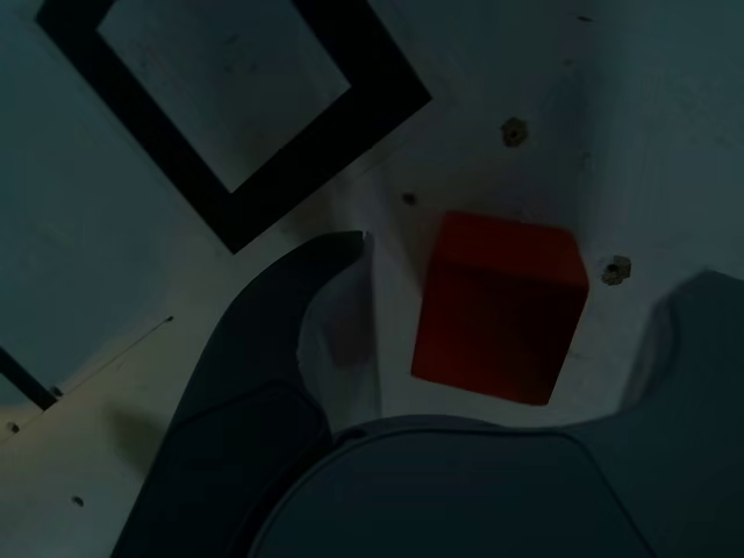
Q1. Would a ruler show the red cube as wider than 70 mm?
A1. nope

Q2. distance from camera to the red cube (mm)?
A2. 110 mm

